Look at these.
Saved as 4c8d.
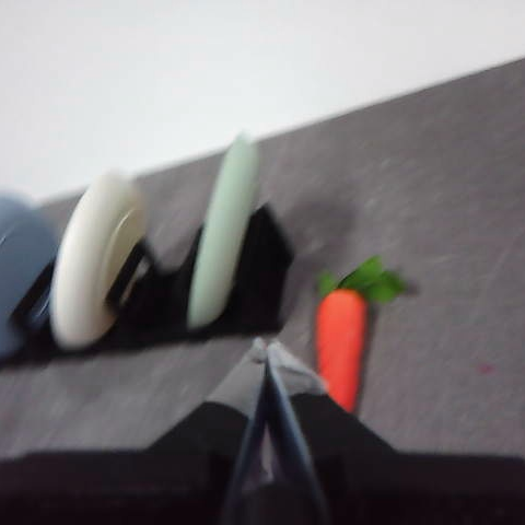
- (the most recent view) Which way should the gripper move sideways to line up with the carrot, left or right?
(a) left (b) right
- b
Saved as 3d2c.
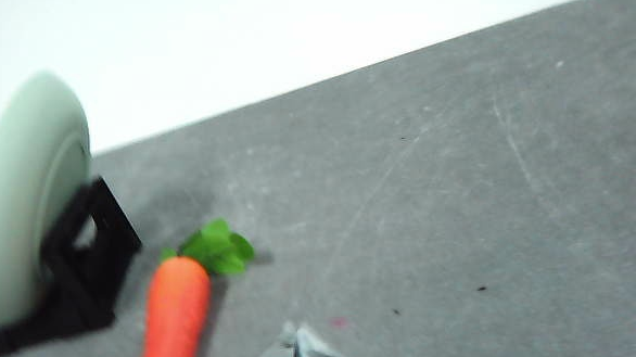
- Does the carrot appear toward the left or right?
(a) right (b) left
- b
